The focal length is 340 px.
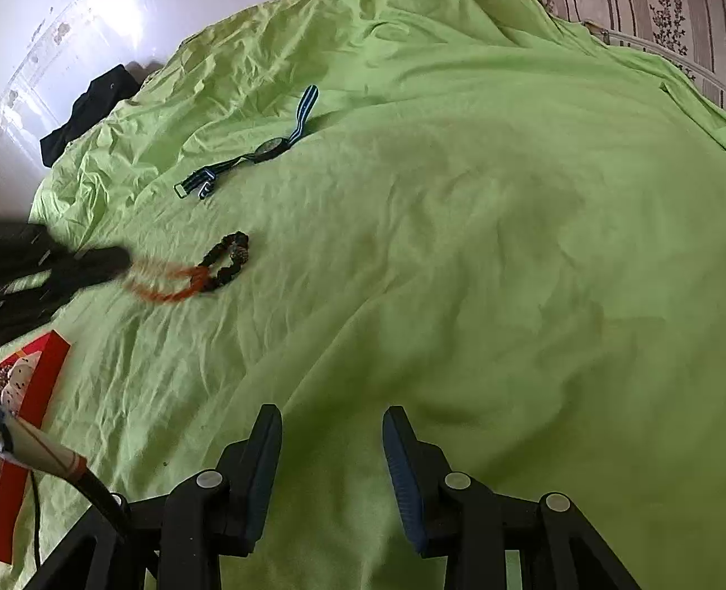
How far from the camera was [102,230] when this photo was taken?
47.2 cm

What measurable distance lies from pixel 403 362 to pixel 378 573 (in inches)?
3.21

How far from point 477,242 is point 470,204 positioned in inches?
1.28

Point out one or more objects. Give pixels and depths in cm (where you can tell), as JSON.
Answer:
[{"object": "red jewelry box", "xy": [35, 387]}, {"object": "black garment", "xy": [91, 108], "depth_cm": 50.8}]

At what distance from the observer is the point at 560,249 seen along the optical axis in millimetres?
143

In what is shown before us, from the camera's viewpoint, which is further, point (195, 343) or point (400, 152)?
point (400, 152)

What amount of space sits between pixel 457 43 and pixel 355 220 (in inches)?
10.15

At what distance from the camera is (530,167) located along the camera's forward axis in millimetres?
187

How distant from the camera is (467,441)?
10.6cm

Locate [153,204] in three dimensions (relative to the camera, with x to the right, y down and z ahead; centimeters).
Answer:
(-29.1, -13.6, 40.8)

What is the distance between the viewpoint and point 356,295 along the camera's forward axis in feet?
0.569

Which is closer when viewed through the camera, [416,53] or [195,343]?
[195,343]

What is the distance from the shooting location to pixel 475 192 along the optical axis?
18.8 cm

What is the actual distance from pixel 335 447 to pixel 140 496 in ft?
0.390

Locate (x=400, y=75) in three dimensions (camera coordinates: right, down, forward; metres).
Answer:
(0.044, -0.231, 0.306)

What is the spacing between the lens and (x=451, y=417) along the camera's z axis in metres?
0.115

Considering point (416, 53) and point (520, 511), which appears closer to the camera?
point (520, 511)

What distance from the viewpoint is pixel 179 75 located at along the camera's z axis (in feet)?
1.312
